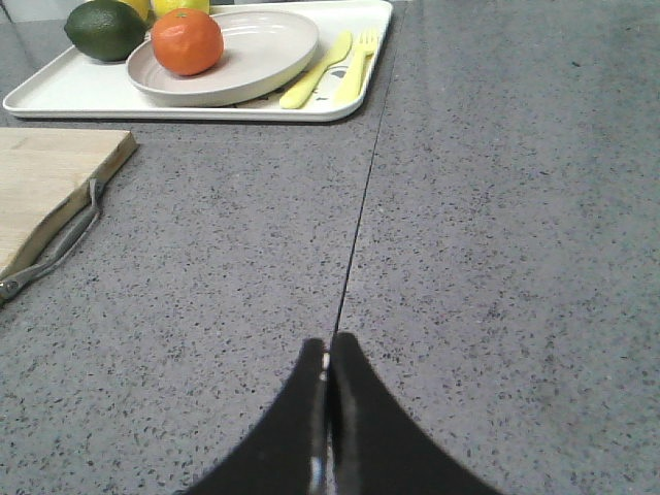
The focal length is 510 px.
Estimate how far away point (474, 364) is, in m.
0.259
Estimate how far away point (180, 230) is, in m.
0.364
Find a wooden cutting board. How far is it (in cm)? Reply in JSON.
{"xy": [48, 165], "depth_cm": 41.8}
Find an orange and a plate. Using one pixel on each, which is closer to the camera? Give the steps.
Orange: pixel (187, 36), depth: about 50.3 cm
Plate: pixel (269, 45), depth: about 58.7 cm
Depths: 50.3 < 58.7
Closer: orange
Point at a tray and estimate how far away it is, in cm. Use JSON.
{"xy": [76, 87], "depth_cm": 56.1}
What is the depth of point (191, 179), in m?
0.410
